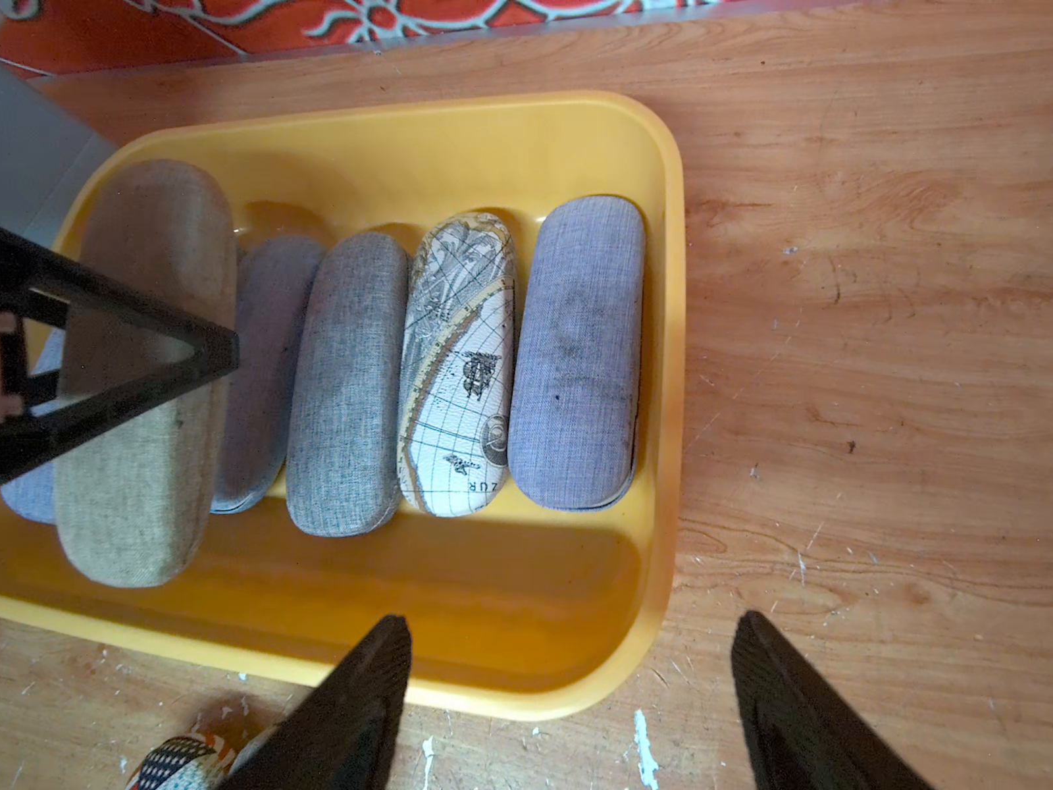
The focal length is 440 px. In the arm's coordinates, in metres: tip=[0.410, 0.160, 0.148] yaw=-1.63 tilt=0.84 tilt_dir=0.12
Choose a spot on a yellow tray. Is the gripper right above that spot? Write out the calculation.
Yellow tray: at (531, 594)
Spot straight below the gripper: (629, 597)
Gap right in the picture ≈ -0.049 m
Gap up in the picture ≈ 0.000 m
Picture right, in the arm's axes = (cos(yaw), sin(yaw)) = (cos(-1.63), sin(-1.63)) = (-0.059, -0.998)
Picture up, in the arm's axes = (-sin(yaw), cos(yaw)) = (0.998, -0.059)
Move = gap right × picture right + gap up × picture up = -0.049 × (-0.059, -0.998) + 0.000 × (0.998, -0.059) = (0.003, 0.049) m
Target = tip + move = (0.410, 0.160) + (0.003, 0.049) = (0.413, 0.209) m
Distance to move = √(0.003² + 0.049²) = 0.049 m
Lined up (within 0.02 m)? 0.049 ≥ 0.02, so no
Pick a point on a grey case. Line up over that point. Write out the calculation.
Grey case: at (575, 390)
Spot straight below the gripper: (629, 597)
Gap right in the picture ≈ -0.018 m
Gap up in the picture ≈ 0.085 m
Picture right, in the arm's axes = (cos(yaw), sin(yaw)) = (cos(-1.63), sin(-1.63)) = (-0.059, -0.998)
Picture up, in the arm's axes = (-sin(yaw), cos(yaw)) = (0.998, -0.059)
Move = gap right × picture right + gap up × picture up = -0.018 × (-0.059, -0.998) + 0.085 × (0.998, -0.059) = (0.086, 0.013) m
Target = tip + move = (0.410, 0.160) + (0.086, 0.013) = (0.496, 0.173) m
Distance to move = √(0.086² + 0.013²) = 0.087 m
Already lined up (within 0.02 m)? 0.087 ≥ 0.02, so no
